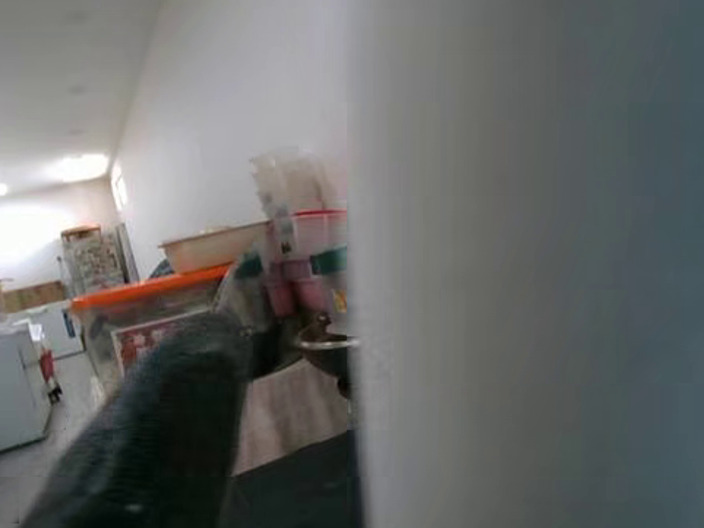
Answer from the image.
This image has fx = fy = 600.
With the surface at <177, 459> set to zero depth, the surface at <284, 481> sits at seventy-six centimetres.
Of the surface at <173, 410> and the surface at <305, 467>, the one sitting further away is the surface at <305, 467>.
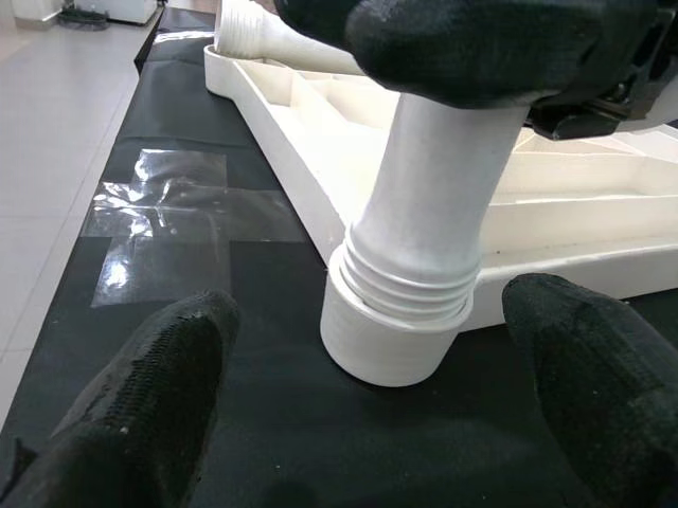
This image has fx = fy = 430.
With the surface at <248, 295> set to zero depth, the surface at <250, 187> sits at eight centimetres.
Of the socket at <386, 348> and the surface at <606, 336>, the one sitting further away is the socket at <386, 348>.
